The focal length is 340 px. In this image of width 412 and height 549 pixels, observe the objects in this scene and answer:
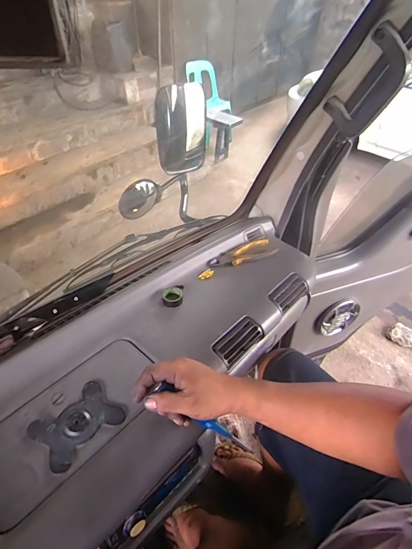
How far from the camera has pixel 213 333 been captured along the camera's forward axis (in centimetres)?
63.5

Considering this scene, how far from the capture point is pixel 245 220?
0.871 metres

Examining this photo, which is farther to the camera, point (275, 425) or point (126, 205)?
point (126, 205)

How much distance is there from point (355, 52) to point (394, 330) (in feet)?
6.700

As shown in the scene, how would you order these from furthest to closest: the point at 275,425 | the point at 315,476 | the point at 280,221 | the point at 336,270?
the point at 336,270
the point at 280,221
the point at 315,476
the point at 275,425

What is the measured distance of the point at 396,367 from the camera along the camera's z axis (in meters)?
2.066

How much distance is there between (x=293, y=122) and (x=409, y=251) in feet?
2.322

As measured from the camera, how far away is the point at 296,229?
2.957ft

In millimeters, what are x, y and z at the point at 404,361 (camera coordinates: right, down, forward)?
(1200, 529, 2086)

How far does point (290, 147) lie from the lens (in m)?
0.752

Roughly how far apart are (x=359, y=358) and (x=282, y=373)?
1657 mm

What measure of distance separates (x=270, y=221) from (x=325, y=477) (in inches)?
21.78

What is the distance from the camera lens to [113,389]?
1.790 ft

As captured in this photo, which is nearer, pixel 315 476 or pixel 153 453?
pixel 153 453

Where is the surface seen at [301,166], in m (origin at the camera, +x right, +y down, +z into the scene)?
(0.211, -0.240, 0.764)

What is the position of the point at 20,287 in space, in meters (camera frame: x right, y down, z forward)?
(-1.183, 0.085, 2.200)

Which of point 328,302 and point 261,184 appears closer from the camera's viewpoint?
point 261,184

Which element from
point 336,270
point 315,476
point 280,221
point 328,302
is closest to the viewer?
point 315,476

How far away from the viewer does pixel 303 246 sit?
3.112ft

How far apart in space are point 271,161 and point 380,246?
0.582m

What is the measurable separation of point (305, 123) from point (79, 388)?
0.642m

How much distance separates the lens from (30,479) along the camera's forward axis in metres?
0.450

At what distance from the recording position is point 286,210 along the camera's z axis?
840 millimetres
